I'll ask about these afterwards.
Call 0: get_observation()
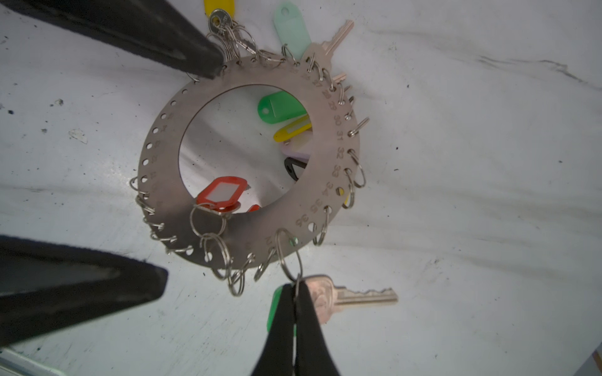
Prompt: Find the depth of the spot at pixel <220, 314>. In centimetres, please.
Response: 19.6cm

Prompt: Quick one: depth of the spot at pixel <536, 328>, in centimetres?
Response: 24.6cm

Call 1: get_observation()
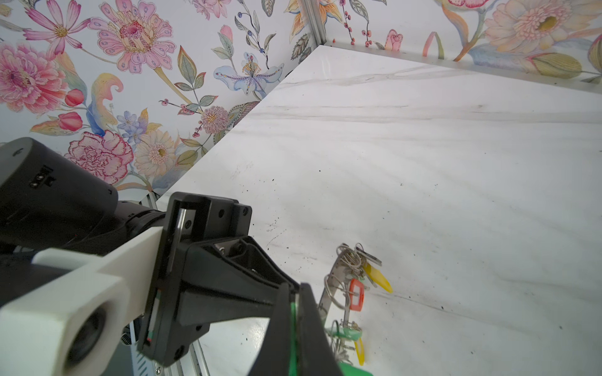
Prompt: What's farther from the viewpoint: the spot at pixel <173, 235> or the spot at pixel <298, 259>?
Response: The spot at pixel <298, 259>

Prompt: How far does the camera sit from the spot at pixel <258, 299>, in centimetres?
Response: 12.8cm

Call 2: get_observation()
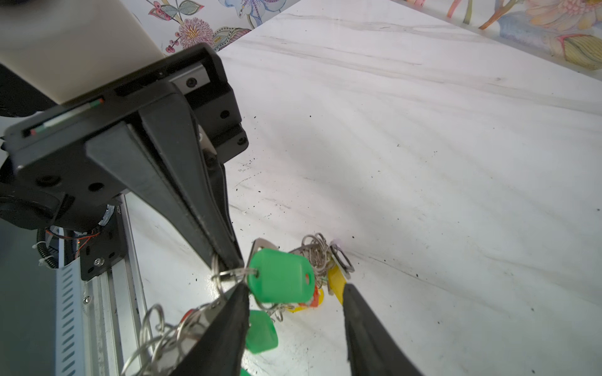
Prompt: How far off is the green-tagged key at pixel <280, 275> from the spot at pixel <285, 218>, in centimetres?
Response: 21.6cm

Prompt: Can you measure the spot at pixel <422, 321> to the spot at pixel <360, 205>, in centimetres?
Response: 13.5cm

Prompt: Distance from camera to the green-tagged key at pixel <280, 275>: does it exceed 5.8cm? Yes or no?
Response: Yes

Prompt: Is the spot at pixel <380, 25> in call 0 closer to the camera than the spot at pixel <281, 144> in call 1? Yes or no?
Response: Yes

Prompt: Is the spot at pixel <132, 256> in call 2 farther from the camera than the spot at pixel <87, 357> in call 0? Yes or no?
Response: Yes

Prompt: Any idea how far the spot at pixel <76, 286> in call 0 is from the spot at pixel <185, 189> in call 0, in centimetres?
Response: 7.1cm

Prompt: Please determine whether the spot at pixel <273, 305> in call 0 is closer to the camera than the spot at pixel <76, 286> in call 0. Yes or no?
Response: No

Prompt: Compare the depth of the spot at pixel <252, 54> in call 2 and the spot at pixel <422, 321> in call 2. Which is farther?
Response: The spot at pixel <252, 54> in call 2

